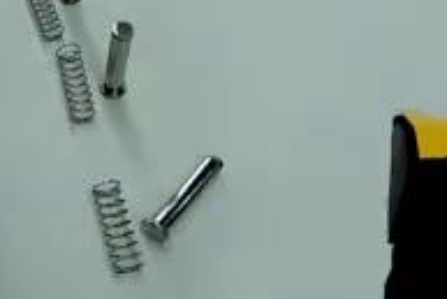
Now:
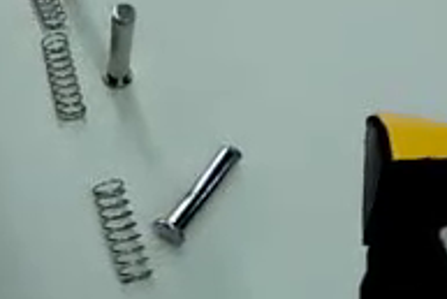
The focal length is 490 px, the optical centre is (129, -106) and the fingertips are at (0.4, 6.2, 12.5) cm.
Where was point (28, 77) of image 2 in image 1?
[28, 84]
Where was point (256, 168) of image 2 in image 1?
[238, 176]
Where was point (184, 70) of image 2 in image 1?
[176, 83]
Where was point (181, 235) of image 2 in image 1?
[166, 234]
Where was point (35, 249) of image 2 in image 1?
[36, 241]
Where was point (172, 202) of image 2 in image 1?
[158, 205]
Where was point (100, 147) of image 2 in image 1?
[100, 150]
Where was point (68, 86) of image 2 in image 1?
[81, 94]
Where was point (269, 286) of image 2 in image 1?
[247, 285]
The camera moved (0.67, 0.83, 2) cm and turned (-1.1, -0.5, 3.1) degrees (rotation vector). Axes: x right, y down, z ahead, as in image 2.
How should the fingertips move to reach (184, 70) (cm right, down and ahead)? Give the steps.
Same point in image 1: (176, 83)
Lens distortion: too large to triangulate
Depth ≈ 27.3 cm
Right of the camera ≈ 3.2 cm
Down from the camera ≈ 10.3 cm
Offset = (right, down, depth) − fingertips = (3.2, 10.3, 27.3) − (0.4, 6.2, 12.5) = (2.8, 4.1, 14.8) cm
Would closing now pinch that exact spot? no
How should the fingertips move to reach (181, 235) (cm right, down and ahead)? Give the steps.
Same point in image 1: (166, 234)
Lens distortion: too large to triangulate
Depth ≈ 18.4 cm
Right of the camera ≈ 2.4 cm
Down from the camera ≈ 15.6 cm
Offset = (right, down, depth) − fingertips = (2.4, 15.6, 18.4) − (0.4, 6.2, 12.5) = (2.0, 9.4, 5.9) cm
Would closing now pinch that exact spot? no
